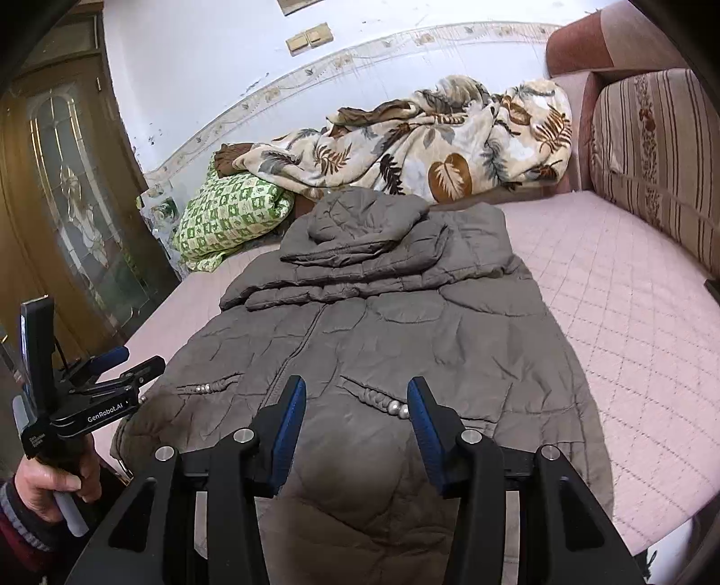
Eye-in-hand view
Depth-wise, which is further back, pixel (447, 186) or pixel (468, 469)?
Answer: Pixel (447, 186)
Ranking pixel (271, 205) and pixel (582, 363) by distance from the camera, which comes out farther?
Answer: Pixel (271, 205)
What distance separates pixel (164, 251) from the camera, in m?
Answer: 1.108 m
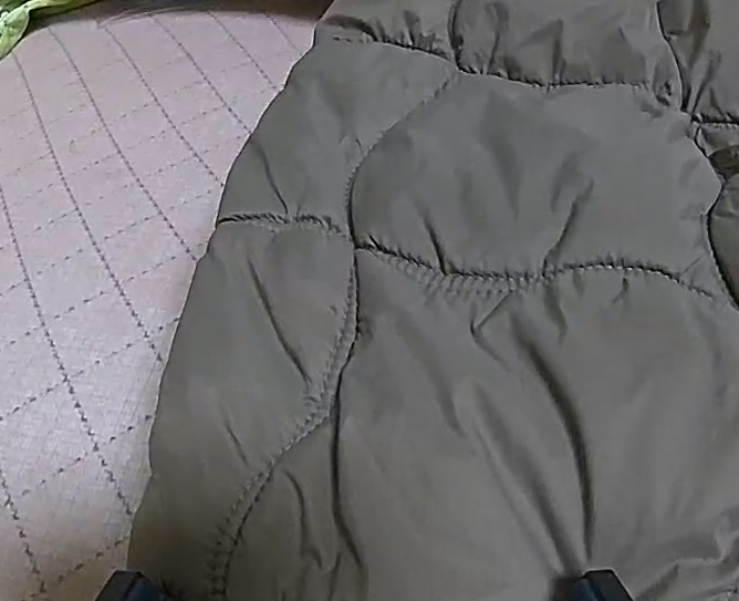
Depth-wise, which is further back, pixel (462, 413) or pixel (610, 130)?
Answer: Pixel (610, 130)
Ranking pixel (368, 418) and pixel (20, 382) by distance from the camera, which comes out farther?
Answer: Pixel (20, 382)
What distance separates pixel (424, 138) from the camera, in m?
Answer: 0.175 m
